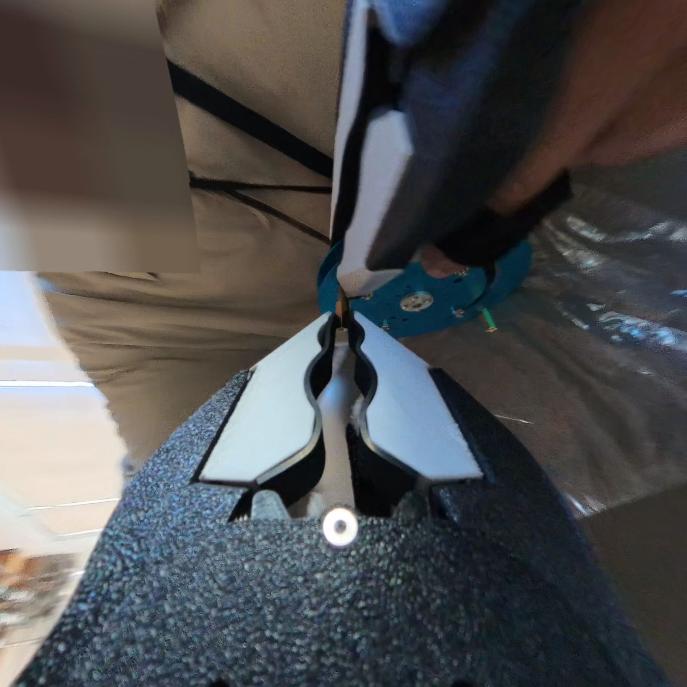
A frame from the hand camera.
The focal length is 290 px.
### How far away does the spot at 649,5 sit from the point where this was shot, in millimeters?
about 41mm

### How far away does the spot at 589,243 sit from the point where this was shot, in millimeters?
about 146mm

### How far away does the spot at 567,190 sit from the point where this was shot, in millimeters?
about 69mm

### How far away does the spot at 43,575 sit from the point where this was shot, in millimeters?
about 3705mm

### How far away does the spot at 428,297 sit from the point where this was shot, in millimeters?
about 170mm

### How far away does the spot at 448,449 sit from the point where this was shot, in millimeters?
about 70mm

